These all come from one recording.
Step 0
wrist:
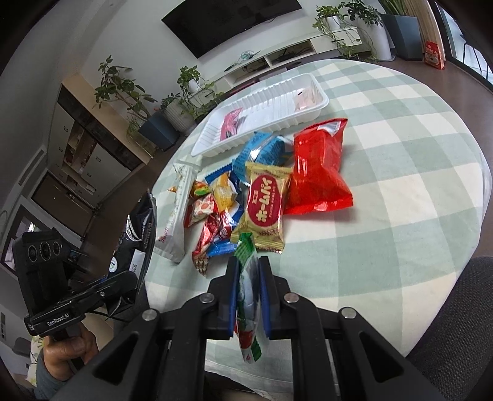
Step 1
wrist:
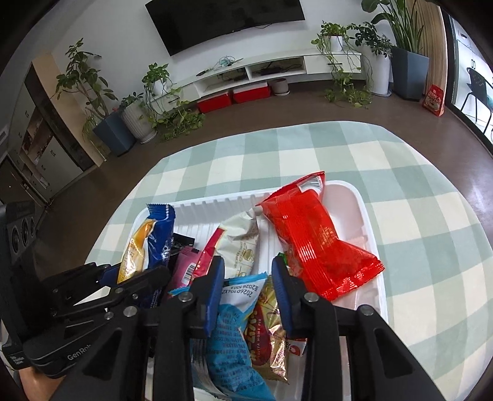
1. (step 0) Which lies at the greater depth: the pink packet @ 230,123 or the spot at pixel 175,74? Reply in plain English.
The spot at pixel 175,74, I'd say.
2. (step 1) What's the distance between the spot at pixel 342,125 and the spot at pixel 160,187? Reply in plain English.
Roughly 331 mm in a straight line.
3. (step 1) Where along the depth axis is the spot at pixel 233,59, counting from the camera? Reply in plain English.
About 1463 mm from the camera.
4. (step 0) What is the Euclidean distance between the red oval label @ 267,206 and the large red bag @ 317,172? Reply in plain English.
The distance is about 58 mm.
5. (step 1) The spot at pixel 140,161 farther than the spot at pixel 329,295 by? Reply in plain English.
Depth difference is 1553 mm.
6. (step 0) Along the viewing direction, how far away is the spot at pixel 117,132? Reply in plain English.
Estimated at 2336 mm.
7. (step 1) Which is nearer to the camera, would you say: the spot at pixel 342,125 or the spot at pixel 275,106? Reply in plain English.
The spot at pixel 342,125 is in front.
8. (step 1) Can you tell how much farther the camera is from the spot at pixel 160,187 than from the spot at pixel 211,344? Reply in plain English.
Something like 231 mm.
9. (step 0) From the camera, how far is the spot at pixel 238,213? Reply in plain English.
Roughly 212 mm.
